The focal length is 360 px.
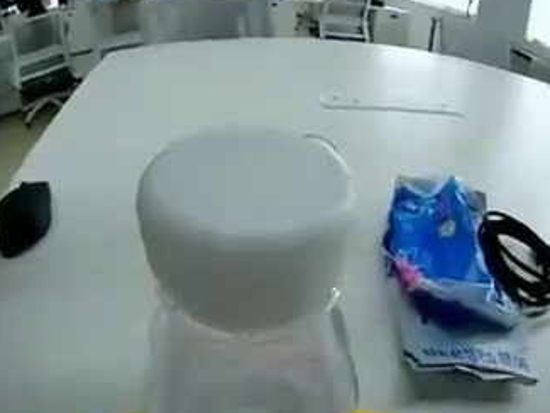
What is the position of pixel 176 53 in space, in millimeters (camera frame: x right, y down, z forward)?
(-244, -406, 849)

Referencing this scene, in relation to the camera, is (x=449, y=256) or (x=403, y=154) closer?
(x=449, y=256)

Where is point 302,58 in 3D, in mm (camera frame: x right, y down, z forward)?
(68, -356, 806)

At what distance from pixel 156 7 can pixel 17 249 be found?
980 mm

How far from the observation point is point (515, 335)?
211mm

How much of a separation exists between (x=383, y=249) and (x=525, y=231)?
16.6 centimetres

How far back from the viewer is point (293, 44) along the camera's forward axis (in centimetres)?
94.9

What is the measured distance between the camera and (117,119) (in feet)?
1.620

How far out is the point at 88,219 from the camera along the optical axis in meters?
0.304

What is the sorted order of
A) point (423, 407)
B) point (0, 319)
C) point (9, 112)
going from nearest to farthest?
point (423, 407) < point (0, 319) < point (9, 112)

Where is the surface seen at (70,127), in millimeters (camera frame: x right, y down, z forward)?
(-311, -132, 480)

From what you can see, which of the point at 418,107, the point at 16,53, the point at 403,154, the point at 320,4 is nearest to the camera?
the point at 403,154

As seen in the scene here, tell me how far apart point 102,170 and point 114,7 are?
2.418m

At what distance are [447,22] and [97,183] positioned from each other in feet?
5.468

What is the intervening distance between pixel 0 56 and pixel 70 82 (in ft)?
2.298

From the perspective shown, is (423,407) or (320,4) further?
(320,4)

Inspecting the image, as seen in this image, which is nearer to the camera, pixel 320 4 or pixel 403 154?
pixel 403 154

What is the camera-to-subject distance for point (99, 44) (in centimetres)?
214.7

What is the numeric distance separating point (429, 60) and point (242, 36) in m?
0.590

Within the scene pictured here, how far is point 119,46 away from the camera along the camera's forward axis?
2.060 m

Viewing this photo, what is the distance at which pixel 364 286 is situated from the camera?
256 mm

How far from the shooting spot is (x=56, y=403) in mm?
164

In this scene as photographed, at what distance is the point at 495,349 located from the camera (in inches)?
7.68
